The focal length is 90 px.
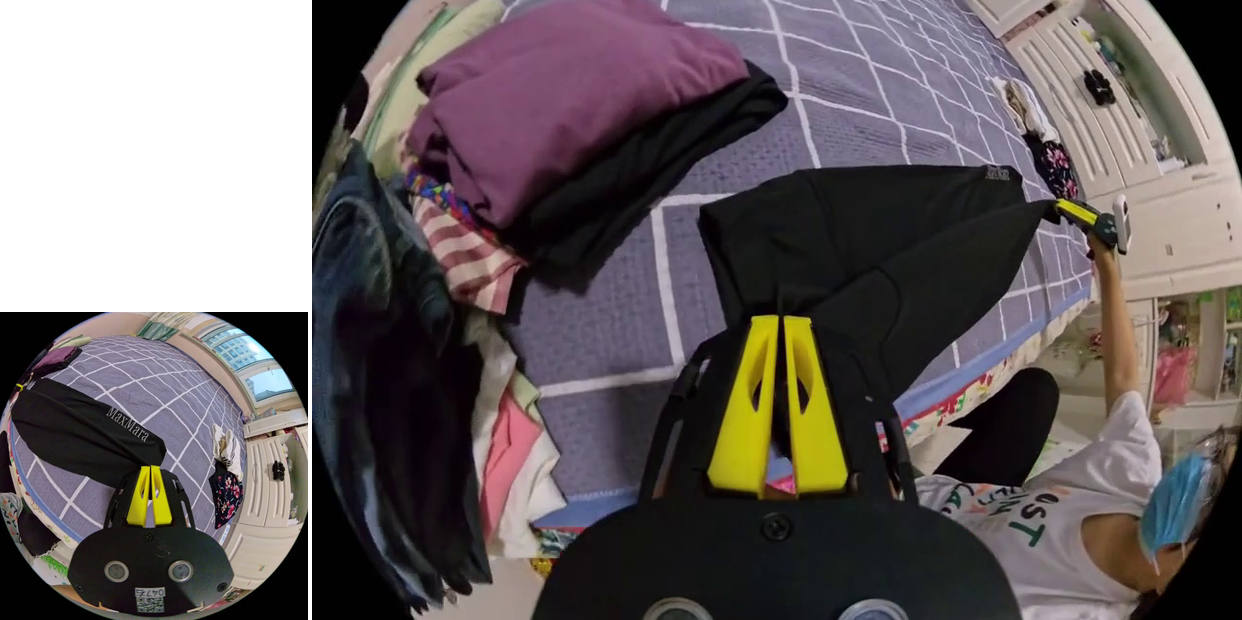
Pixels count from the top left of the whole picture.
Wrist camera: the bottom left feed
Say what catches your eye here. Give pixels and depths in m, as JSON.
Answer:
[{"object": "black pants", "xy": [80, 430], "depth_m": 0.186}, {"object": "bed", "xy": [179, 408], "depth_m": 0.357}]

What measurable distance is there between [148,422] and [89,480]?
0.833 ft

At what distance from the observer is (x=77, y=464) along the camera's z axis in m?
0.18

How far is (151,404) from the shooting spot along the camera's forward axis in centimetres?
29.7

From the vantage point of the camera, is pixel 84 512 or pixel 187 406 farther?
pixel 187 406

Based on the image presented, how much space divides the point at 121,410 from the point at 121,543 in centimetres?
32.2

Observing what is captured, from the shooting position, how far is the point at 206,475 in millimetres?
385

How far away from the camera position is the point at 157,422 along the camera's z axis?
0.30 meters

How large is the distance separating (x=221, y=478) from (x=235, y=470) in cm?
12.0

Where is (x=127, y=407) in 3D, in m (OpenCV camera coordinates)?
(-0.090, -0.201, 0.258)

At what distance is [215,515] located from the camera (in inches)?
15.73

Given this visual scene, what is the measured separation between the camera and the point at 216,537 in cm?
42.1

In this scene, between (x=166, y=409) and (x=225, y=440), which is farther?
(x=225, y=440)

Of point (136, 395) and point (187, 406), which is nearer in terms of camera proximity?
point (136, 395)

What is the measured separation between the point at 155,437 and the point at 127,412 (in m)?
0.13

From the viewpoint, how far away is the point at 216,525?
1.305 ft

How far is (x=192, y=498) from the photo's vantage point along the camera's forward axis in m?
0.34

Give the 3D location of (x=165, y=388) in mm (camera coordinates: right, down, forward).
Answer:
(54, -391, 342)
